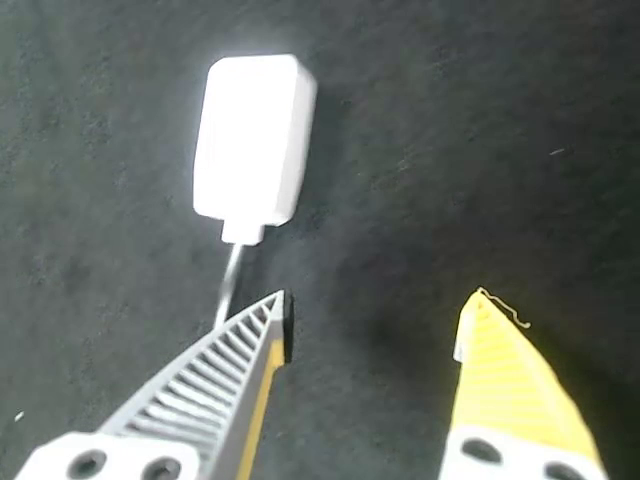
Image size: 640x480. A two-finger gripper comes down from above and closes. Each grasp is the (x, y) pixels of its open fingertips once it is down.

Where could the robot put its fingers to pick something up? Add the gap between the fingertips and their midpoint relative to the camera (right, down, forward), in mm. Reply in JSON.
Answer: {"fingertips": [[190, 154], [334, 164]], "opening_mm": 55, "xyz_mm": [-17, -25, 154]}

